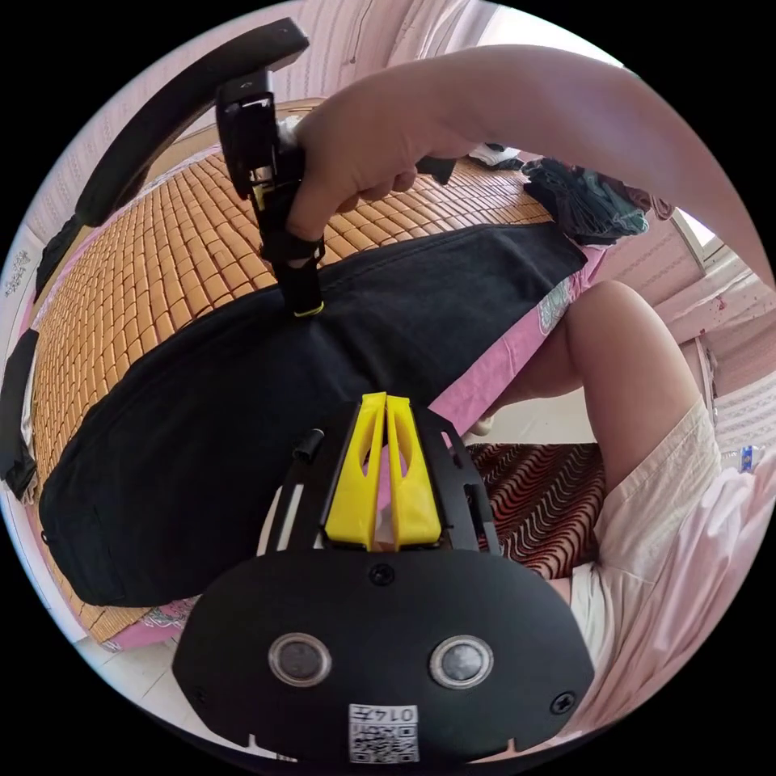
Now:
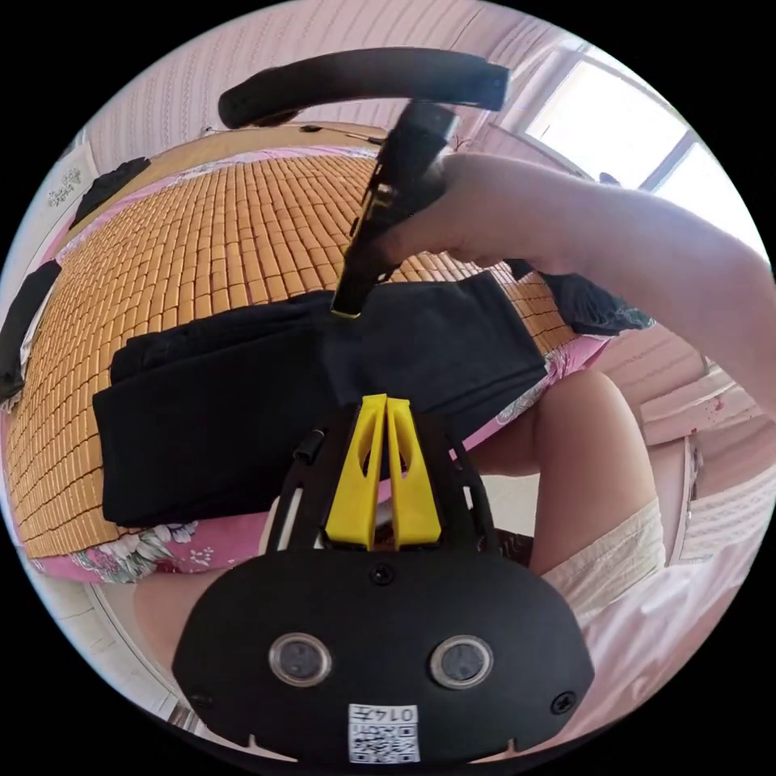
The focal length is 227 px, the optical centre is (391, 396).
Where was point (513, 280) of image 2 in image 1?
[508, 201]
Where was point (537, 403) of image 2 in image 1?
[563, 319]
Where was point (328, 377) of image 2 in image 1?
[382, 320]
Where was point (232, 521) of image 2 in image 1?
hidden
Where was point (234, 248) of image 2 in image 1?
[221, 229]
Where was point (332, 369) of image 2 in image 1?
[383, 311]
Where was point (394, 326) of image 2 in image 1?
[427, 259]
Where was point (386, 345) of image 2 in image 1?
[427, 278]
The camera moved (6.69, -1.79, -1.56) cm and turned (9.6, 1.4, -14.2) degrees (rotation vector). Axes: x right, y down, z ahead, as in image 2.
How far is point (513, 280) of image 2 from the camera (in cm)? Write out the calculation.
Same point in image 1: (508, 201)
Lens distortion: too large to triangulate
Estimated depth ≈ 45.7 cm
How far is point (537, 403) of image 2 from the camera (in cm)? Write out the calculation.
Same point in image 1: (563, 319)
Lens distortion: too large to triangulate
Estimated depth ≈ 39.6 cm
